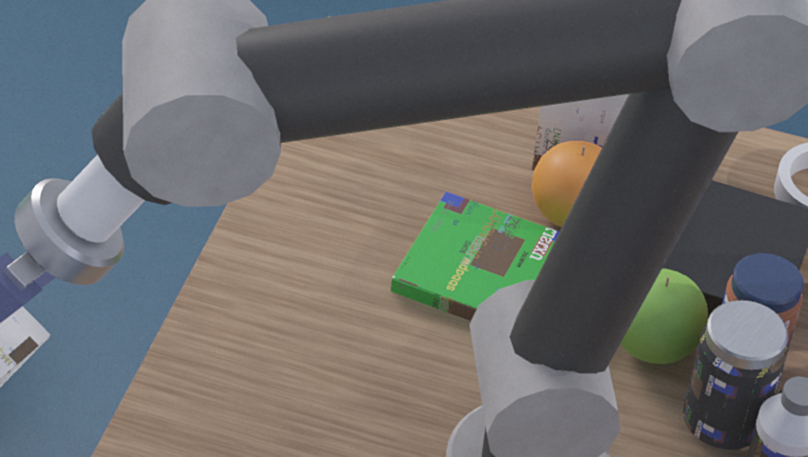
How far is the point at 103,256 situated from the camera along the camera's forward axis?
1530 mm

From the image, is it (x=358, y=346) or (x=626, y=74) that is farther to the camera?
(x=358, y=346)

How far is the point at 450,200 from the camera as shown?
6.569 ft

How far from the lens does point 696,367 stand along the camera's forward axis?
5.930ft

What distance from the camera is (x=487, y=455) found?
5.746 feet

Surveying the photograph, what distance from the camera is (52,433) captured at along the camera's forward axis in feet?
9.608

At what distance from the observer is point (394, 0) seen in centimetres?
361.2

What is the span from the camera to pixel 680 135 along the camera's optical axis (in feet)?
4.853

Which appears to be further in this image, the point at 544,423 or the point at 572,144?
the point at 572,144

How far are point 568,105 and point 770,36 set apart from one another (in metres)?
0.606

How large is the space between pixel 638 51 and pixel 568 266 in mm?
219

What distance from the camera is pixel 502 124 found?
2.105m

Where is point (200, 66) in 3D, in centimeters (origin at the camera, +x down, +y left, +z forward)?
(-10.5, 13.2, 142.1)

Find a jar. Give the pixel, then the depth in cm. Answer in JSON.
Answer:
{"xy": [735, 373], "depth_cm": 176.8}

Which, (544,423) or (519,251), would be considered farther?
(519,251)

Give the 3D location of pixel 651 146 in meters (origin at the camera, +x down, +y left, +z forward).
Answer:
(-0.056, -0.168, 1.494)

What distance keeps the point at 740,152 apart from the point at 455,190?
0.283 meters

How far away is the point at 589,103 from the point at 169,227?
1328 mm
